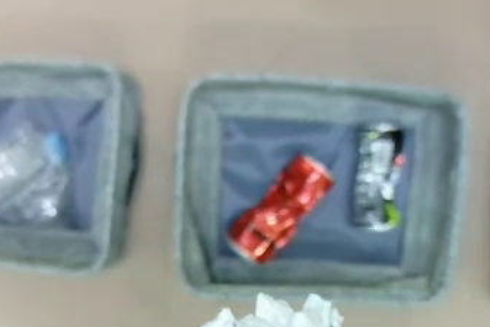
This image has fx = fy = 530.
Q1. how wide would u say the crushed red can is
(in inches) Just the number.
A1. 1.8

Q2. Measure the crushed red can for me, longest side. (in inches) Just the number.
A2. 4.9

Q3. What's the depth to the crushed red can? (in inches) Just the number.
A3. 21.9

